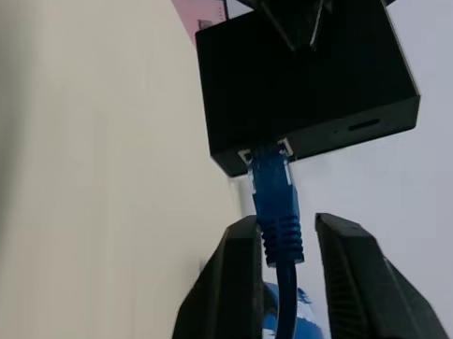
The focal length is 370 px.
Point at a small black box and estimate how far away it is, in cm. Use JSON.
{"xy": [343, 94], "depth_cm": 10.2}
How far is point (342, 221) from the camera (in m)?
0.09
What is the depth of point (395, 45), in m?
0.10
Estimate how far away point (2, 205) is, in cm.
18.7
